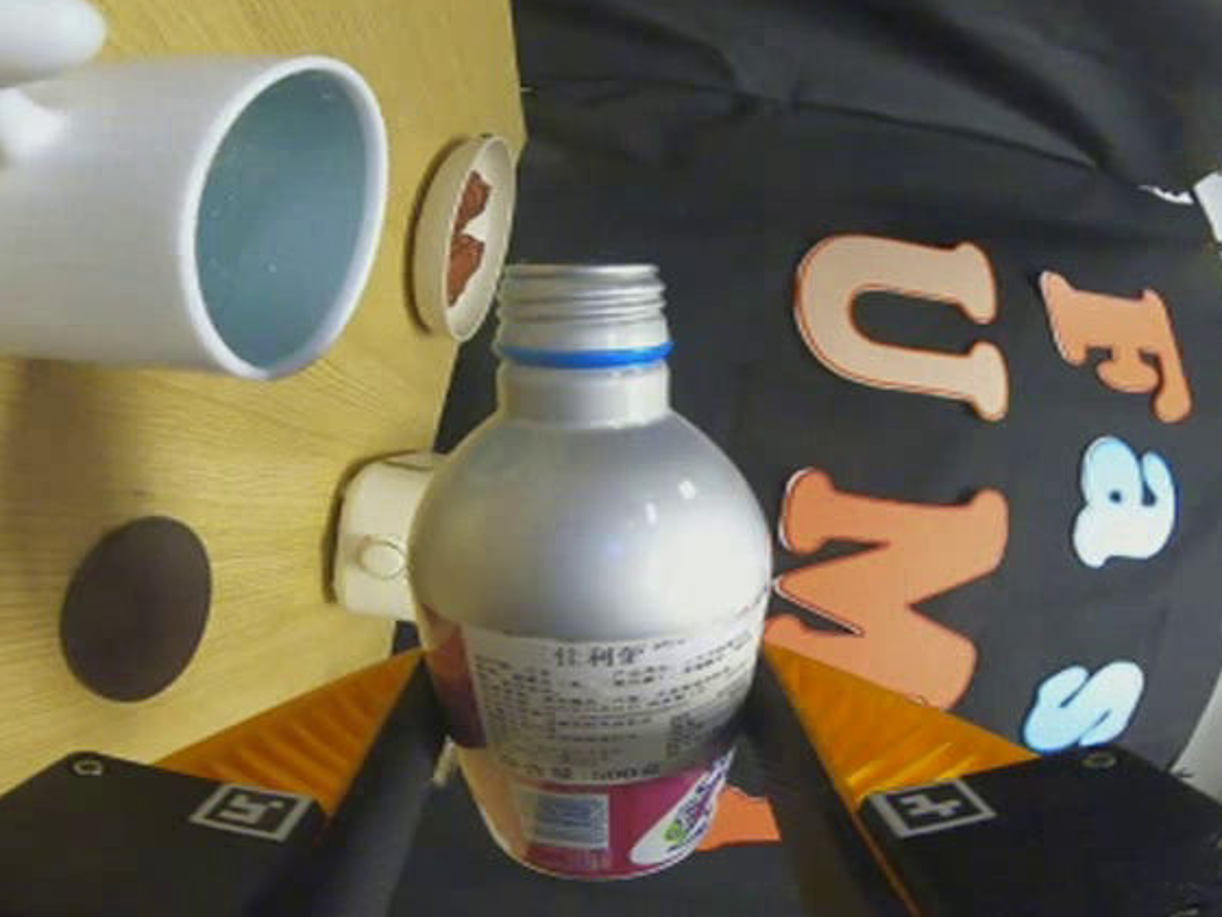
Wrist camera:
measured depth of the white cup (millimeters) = 83
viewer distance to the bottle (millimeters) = 104
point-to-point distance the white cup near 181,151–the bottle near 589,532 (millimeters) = 87
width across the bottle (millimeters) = 60
